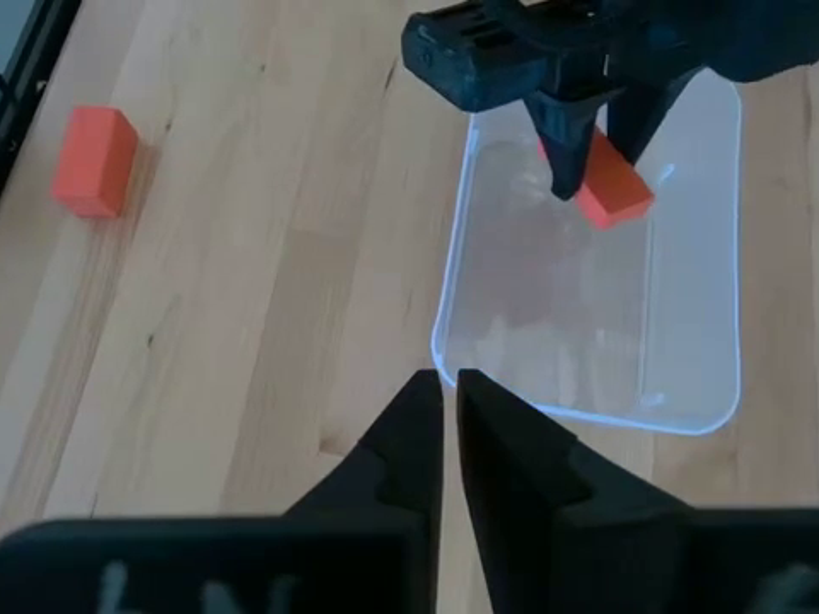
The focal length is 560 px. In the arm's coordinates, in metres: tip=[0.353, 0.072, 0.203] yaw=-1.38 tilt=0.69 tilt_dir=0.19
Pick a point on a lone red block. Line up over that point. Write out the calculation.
Lone red block: at (94, 161)
Spot straight below the gripper: (419, 467)
Error right in the picture ≈ -0.196 m
Error up in the picture ≈ 0.174 m
Picture right, in the arm's axes = (cos(yaw), sin(yaw)) = (cos(-1.38), sin(-1.38)) = (0.190, -0.982)
Picture up, in the arm's axes = (-sin(yaw), cos(yaw)) = (0.982, 0.190)
Move = error right × picture right + error up × picture up = -0.196 × (0.190, -0.982) + 0.174 × (0.982, 0.190) = (0.134, 0.226) m
New position = tip + move = (0.353, 0.072) + (0.134, 0.226) = (0.487, 0.298) m
Length of the move = √(0.134² + 0.226²) = 0.263 m
Lined up before moving (within 0.02 m)? 0.263 ≥ 0.02, so no
